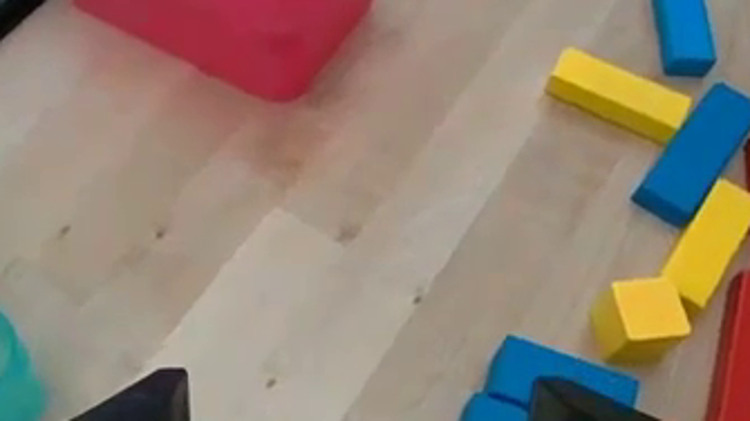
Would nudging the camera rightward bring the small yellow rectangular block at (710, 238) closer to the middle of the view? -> Yes.
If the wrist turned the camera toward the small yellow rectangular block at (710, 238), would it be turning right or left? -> Right.
